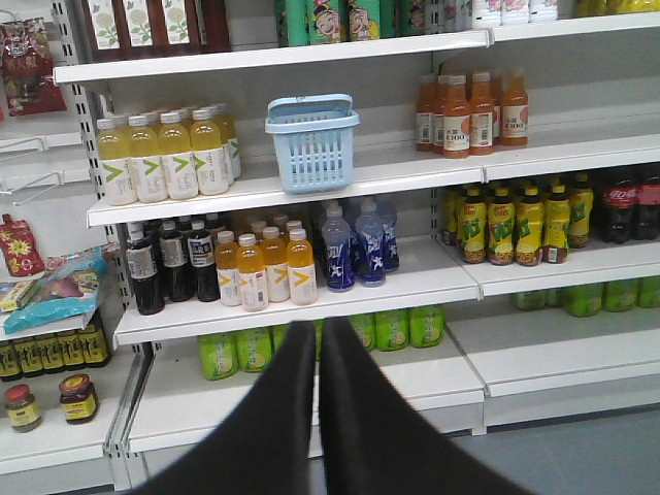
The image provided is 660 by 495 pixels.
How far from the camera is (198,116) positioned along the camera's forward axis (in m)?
1.092

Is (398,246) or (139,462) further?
(398,246)

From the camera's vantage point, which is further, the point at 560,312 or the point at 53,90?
the point at 560,312

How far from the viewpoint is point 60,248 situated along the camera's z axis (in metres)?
1.449

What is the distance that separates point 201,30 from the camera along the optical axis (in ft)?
4.032

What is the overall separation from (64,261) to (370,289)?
33.04 inches

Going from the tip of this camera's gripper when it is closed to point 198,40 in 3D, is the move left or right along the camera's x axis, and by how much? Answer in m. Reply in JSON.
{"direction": "left", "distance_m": 0.255}

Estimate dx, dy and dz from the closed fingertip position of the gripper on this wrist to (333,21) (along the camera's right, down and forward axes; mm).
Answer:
(33, -454, 926)

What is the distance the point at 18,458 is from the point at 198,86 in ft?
3.311

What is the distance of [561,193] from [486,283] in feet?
0.971

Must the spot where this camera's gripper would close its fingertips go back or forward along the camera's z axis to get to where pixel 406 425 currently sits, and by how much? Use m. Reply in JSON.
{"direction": "back", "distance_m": 0.046}

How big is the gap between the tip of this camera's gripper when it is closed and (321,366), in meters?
0.018

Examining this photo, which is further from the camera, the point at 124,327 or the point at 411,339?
the point at 411,339

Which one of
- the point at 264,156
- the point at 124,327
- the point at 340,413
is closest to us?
the point at 340,413

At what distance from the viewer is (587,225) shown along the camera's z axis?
1388mm

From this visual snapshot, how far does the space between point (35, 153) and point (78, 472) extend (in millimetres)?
818

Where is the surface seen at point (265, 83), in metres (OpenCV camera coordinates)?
(-0.142, -0.396, 1.396)

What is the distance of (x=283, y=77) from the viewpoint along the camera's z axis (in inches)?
54.95

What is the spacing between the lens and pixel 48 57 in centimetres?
124.5

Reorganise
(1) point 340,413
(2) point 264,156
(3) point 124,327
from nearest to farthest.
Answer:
(1) point 340,413 < (3) point 124,327 < (2) point 264,156

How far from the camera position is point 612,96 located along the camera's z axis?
1.496 meters

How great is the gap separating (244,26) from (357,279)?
2.395 ft

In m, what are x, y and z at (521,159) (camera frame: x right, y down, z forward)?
(0.480, -0.161, 1.203)

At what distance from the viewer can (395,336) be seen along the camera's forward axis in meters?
1.449

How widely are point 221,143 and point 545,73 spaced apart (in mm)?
962

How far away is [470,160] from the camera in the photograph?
1.239 meters

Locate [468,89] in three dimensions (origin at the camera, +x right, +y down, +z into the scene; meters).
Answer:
(0.376, -0.344, 1.268)
